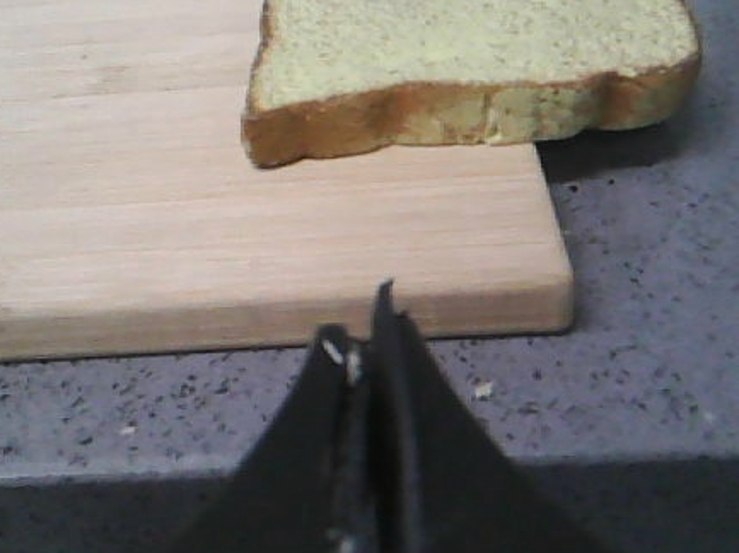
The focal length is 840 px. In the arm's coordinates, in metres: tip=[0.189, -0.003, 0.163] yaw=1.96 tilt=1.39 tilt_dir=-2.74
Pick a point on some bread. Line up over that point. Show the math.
Bread: pixel (461, 48)
Going straight down, the gripper lands: below the image
Gap right in the image ≈ 0.029 m
Gap up in the image ≈ 0.161 m
Image right, in the arm's axes = (cos(yaw), sin(yaw)) = (cos(1.96), sin(1.96)) = (-0.379, 0.925)
Image up, in the arm's axes = (-sin(yaw), cos(yaw)) = (-0.925, -0.379)
Move = gap right × image right + gap up × image up = 0.029 × (-0.379, 0.925) + 0.161 × (-0.925, -0.379) = (-0.160, -0.034) m
Goal = tip + move = (0.189, -0.003) + (-0.160, -0.034) = (0.029, -0.037) m
Distance to move = √((-0.160)² + (-0.034)²) = 0.164 m
Lined up already (within 0.02 m)? 0.164 ≥ 0.02, so no
